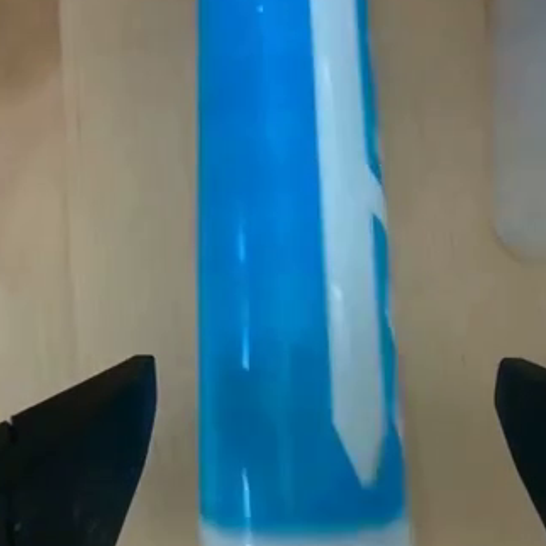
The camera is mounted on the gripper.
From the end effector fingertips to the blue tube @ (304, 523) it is 27 millimeters.
